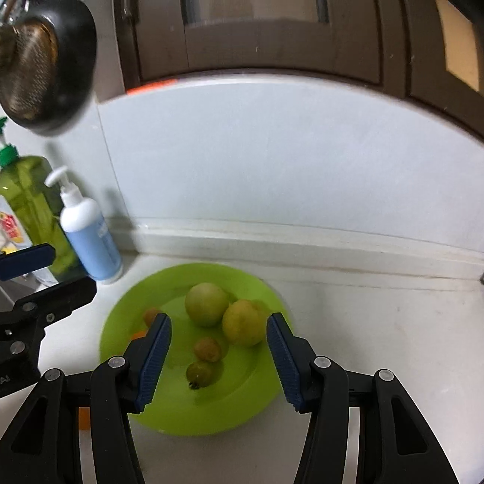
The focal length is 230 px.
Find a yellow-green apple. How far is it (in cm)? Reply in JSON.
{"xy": [242, 322], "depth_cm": 21.9}
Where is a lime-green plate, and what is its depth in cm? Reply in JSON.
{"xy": [252, 406], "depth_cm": 18.1}
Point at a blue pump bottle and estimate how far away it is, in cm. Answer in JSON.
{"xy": [89, 234], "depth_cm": 26.5}
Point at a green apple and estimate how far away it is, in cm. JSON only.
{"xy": [206, 303], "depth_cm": 24.8}
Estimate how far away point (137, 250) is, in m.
0.378
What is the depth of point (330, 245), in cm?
29.4
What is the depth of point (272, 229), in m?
0.310
